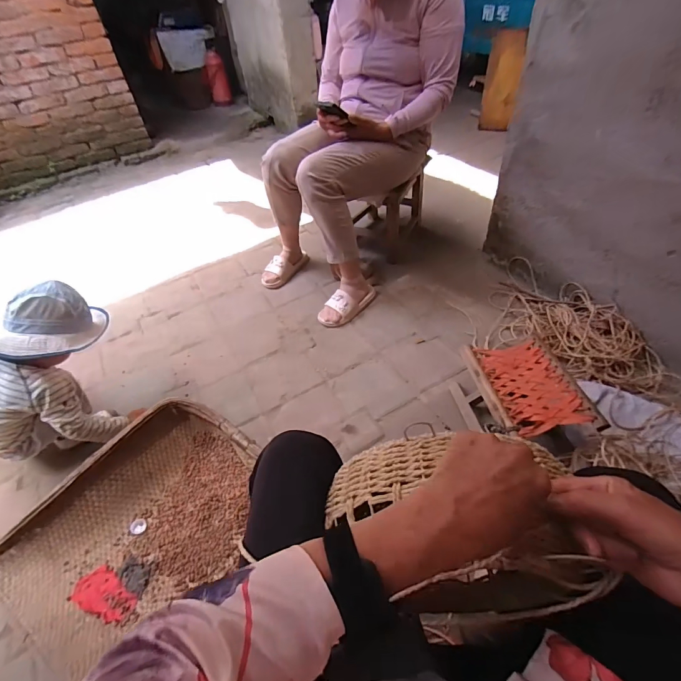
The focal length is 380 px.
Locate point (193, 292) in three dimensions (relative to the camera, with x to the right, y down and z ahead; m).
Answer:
(-0.621, -0.204, 1.612)

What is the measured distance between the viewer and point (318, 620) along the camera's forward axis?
235 mm

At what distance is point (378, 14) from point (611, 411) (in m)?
1.38

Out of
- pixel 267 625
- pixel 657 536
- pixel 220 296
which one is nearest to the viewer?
pixel 267 625

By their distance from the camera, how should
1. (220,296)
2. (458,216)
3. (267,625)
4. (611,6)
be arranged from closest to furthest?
(267,625) → (611,6) → (220,296) → (458,216)

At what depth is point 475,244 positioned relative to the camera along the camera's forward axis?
1.97 m

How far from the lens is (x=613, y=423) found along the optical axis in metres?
1.06

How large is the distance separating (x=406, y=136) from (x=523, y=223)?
516mm

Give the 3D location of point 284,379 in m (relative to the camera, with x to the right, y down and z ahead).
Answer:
(-0.186, 0.130, 1.269)

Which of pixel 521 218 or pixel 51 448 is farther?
pixel 521 218

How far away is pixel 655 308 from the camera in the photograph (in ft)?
3.72

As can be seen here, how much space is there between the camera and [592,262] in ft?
4.08

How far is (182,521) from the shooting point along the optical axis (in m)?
0.92

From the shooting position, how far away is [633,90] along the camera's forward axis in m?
0.92

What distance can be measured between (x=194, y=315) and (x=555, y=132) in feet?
4.49

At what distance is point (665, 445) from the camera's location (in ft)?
3.13

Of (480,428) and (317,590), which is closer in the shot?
(317,590)

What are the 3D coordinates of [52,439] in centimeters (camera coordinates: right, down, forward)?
(-81.8, 28.1, 108.3)

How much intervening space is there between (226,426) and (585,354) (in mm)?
1090

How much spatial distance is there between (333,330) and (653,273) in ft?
3.21

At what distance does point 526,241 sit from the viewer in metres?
1.39

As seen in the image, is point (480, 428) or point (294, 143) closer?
point (480, 428)

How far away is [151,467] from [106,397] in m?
0.37
